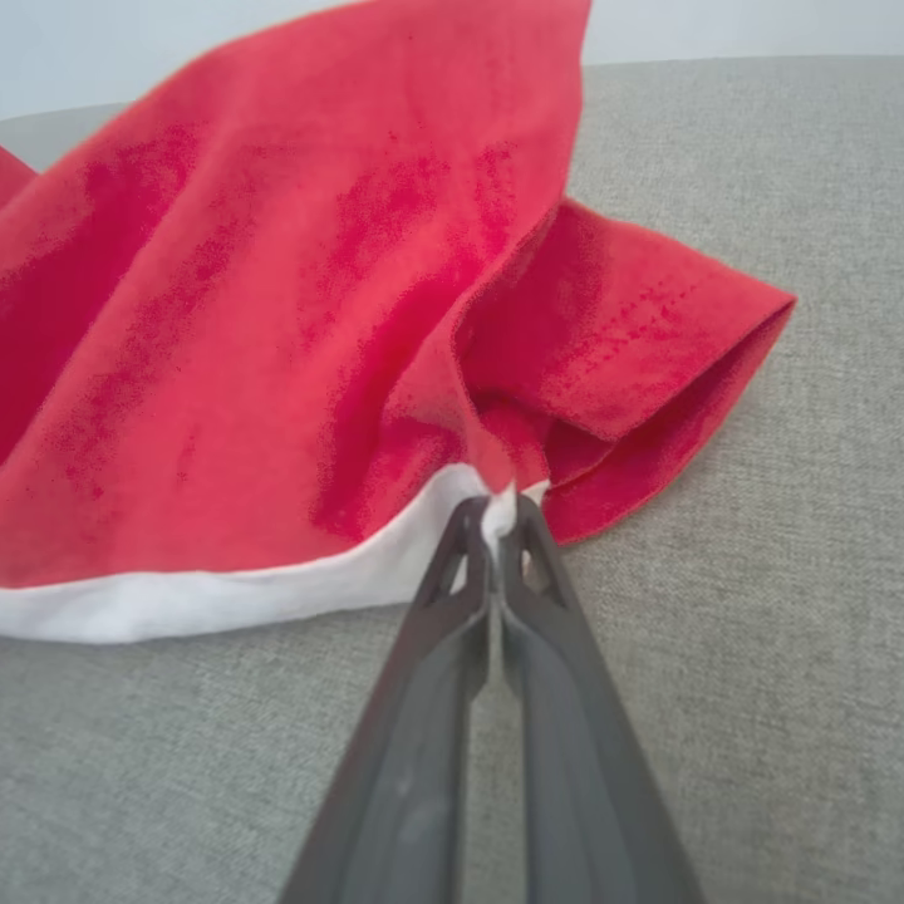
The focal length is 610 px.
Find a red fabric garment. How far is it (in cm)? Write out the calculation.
Pixel: (141, 362)
Edges: (223, 46), (269, 620)
Apparent span = √((269 - 223)² + (620 - 46)²) = 576 px
Actual span ≈ 10.7 cm
Distance = focal length × actual span / apparent span = 610 × 10.7 / 576 = 11.3 cm
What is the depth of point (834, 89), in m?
0.251
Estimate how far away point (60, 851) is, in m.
0.114
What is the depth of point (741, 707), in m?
0.108
